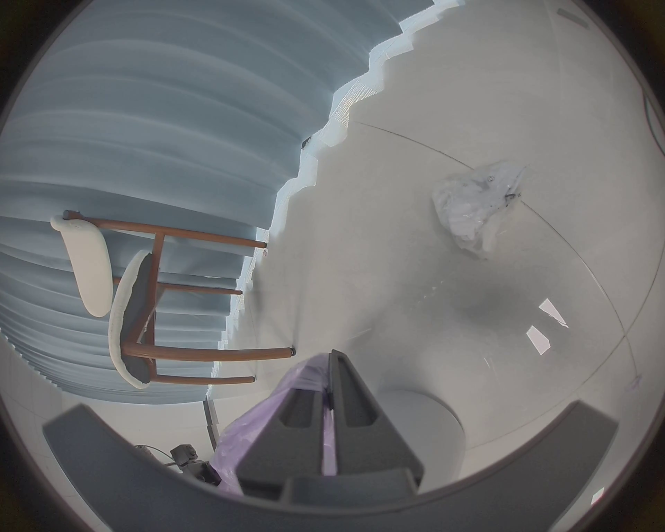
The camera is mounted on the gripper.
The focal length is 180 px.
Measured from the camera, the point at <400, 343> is 25.5 centimeters away.
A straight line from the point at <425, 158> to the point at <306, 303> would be 40.1 centimeters long.
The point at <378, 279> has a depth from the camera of 30.1 centimeters.
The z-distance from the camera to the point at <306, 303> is 44.4 centimeters.
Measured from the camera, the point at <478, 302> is 18.4 centimeters away.
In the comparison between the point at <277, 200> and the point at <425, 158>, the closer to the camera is the point at <425, 158>.
